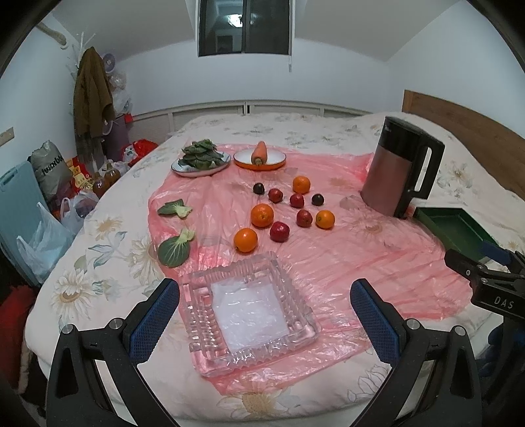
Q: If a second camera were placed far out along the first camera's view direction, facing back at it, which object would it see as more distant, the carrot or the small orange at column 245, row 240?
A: the small orange
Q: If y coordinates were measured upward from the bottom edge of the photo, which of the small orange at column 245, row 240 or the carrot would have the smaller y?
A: the small orange
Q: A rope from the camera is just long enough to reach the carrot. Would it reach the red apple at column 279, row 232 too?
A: yes
